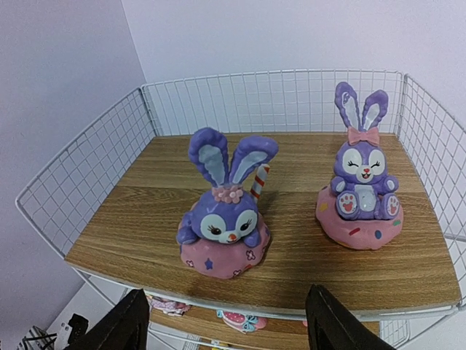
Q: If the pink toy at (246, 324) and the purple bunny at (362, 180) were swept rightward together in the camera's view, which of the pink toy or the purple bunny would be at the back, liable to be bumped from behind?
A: The pink toy.
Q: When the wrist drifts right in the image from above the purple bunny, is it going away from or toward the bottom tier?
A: Away from.
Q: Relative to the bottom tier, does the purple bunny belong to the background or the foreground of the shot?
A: The foreground.
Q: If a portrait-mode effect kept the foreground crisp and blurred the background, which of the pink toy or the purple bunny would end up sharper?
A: The purple bunny.
